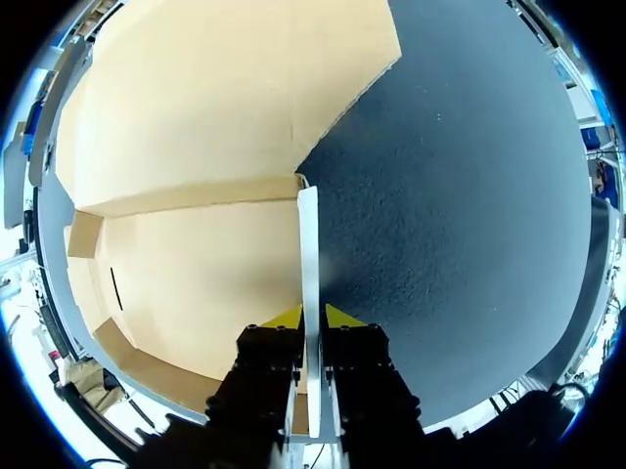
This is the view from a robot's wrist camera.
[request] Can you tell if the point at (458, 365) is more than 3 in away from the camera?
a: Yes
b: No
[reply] a
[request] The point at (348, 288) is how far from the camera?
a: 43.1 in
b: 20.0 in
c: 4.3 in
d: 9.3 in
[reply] c
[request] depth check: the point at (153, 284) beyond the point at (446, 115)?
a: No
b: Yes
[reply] b
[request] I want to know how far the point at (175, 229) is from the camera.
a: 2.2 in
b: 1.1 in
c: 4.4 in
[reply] c
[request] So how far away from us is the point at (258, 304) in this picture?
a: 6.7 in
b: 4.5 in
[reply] b
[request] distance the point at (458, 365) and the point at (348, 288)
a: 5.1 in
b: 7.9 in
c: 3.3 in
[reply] a
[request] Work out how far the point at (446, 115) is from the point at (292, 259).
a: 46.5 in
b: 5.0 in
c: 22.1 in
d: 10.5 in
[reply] b
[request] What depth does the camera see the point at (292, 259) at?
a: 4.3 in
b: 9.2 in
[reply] a
